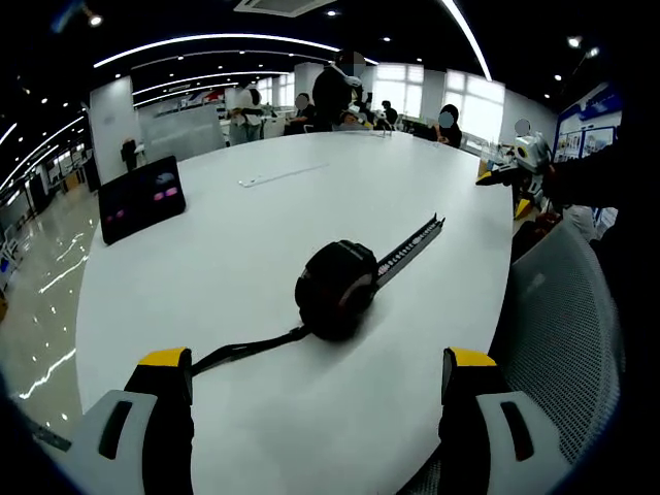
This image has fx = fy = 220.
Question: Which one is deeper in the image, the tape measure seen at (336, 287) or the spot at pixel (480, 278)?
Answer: The spot at pixel (480, 278).

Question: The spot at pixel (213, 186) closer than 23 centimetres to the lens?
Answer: Nope.

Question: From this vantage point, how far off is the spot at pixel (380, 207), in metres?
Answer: 0.451 metres.

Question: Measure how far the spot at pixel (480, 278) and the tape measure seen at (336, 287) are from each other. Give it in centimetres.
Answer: 26.9 centimetres.

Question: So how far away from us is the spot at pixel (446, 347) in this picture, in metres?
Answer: 0.205 metres.

